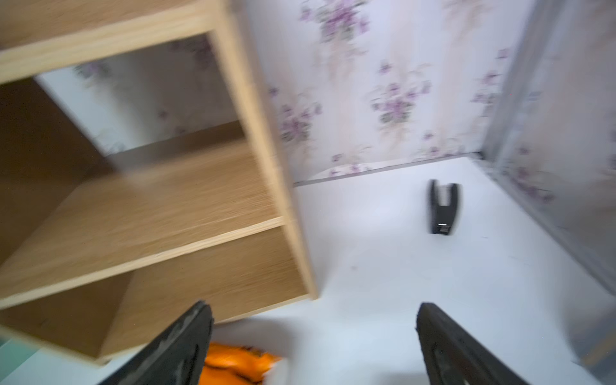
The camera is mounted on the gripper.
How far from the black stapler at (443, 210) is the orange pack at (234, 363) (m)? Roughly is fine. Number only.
0.36
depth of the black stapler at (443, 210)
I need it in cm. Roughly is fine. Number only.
36
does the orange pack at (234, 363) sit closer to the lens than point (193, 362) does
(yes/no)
no
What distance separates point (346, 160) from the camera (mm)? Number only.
520
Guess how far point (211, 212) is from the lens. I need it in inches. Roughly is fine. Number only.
9
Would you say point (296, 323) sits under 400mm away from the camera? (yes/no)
yes
